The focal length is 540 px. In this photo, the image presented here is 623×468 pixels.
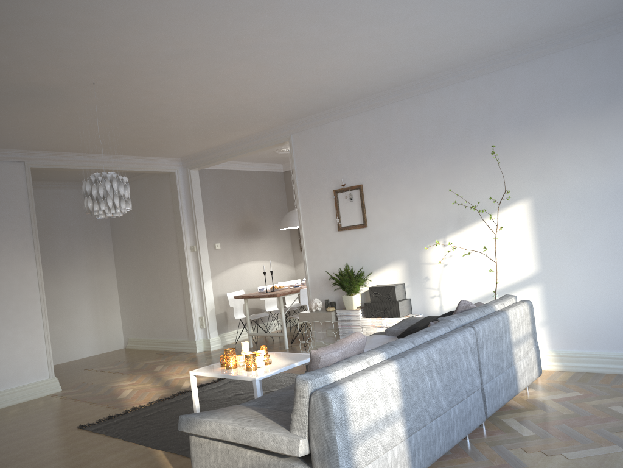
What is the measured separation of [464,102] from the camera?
5.04 metres

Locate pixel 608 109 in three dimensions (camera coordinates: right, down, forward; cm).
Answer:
(235, -105, 428)

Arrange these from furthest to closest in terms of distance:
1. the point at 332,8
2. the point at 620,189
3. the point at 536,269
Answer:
the point at 536,269 > the point at 620,189 > the point at 332,8

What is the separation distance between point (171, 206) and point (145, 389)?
2968 millimetres

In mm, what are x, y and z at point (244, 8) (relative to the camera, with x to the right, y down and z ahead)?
(-406, -1412, 3256)

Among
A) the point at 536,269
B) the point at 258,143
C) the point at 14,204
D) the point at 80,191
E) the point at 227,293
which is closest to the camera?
the point at 536,269

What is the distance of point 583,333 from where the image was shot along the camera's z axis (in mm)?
4516

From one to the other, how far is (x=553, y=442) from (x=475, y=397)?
493 millimetres

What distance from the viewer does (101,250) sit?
350 inches

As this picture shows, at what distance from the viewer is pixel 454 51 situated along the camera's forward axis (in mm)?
4516

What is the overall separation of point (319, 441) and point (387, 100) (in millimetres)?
4018

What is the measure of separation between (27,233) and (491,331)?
17.0 feet

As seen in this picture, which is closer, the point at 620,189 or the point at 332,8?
the point at 332,8

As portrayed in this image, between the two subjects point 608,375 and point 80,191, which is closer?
point 608,375

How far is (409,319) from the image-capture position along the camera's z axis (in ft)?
15.8

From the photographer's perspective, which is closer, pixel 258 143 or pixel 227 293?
pixel 258 143

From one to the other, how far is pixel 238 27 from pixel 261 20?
18cm

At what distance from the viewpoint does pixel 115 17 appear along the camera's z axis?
3.18 metres

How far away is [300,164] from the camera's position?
6397 millimetres

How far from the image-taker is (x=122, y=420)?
469 centimetres

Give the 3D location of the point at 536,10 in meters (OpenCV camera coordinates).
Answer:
(1.61, -1.65, 3.85)

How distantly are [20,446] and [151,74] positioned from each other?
314 centimetres

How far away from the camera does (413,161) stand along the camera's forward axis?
5431 millimetres
